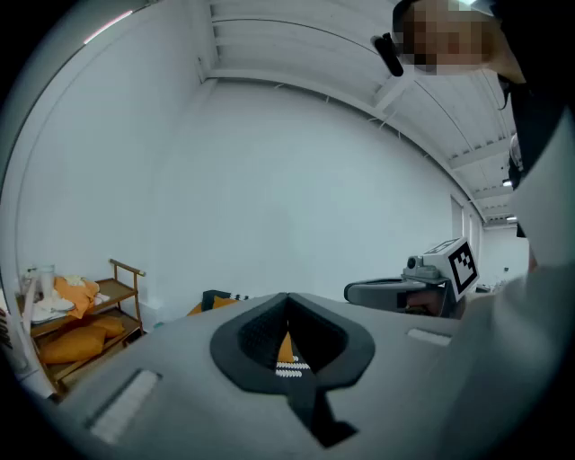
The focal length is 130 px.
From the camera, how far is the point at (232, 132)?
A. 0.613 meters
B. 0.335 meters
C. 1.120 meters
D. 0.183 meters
C. 1.120 meters

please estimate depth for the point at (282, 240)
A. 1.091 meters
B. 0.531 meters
A. 1.091 meters

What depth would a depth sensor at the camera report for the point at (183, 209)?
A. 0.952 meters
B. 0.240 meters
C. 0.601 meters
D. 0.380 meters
A. 0.952 meters

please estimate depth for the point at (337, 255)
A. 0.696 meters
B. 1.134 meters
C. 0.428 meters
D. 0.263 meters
B. 1.134 meters

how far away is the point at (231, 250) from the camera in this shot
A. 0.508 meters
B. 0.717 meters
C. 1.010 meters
C. 1.010 meters

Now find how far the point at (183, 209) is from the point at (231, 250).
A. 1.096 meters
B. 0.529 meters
B. 0.529 meters

